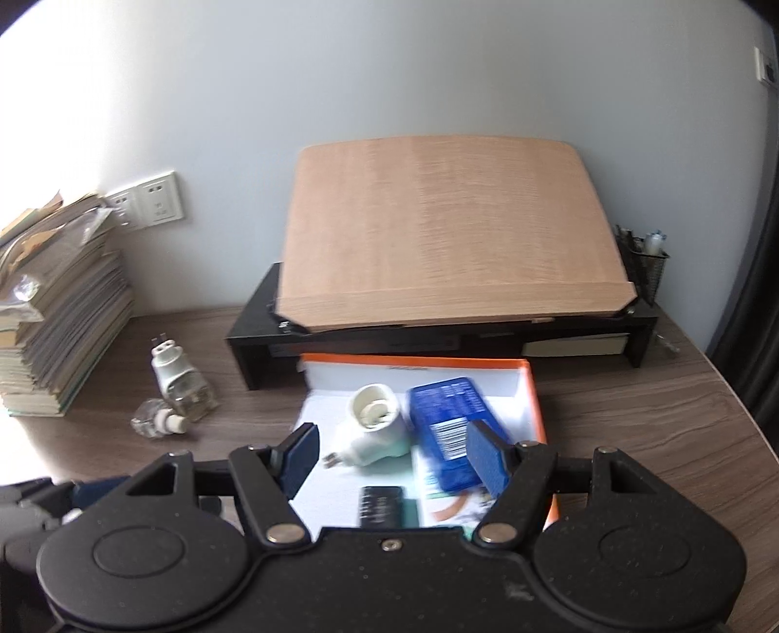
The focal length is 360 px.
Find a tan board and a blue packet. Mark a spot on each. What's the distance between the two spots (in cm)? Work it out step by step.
Tan board: pixel (448, 234), depth ≈ 38.4 cm
Blue packet: pixel (448, 419), depth ≈ 26.9 cm
Gap across the image ≈ 17.7 cm
Depth gap = 38.4 − 26.9 = 11.5 cm
Distance = √(gap across the image² + depth gap²) = √(17.7² + 11.5²) = 21.1 cm
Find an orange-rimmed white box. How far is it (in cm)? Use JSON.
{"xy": [414, 362], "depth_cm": 36.1}
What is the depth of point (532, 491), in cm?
6.9
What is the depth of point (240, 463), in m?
0.082
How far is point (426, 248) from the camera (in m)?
0.380
